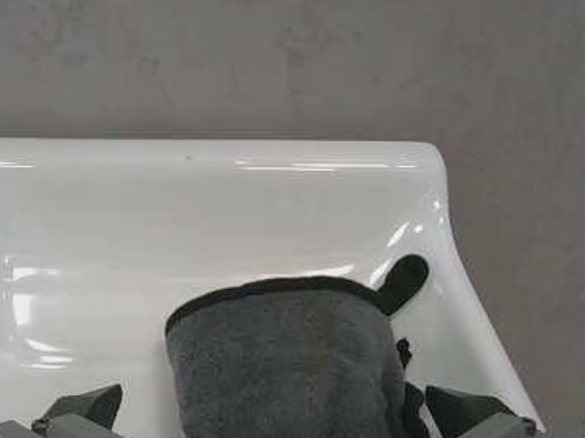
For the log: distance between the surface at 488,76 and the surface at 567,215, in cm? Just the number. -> 11.6
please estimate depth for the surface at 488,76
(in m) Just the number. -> 0.333
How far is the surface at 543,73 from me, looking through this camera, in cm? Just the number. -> 33.7
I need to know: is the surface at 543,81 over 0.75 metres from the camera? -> No.
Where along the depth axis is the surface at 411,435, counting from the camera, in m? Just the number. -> 0.221
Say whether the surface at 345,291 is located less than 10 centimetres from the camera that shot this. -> No.
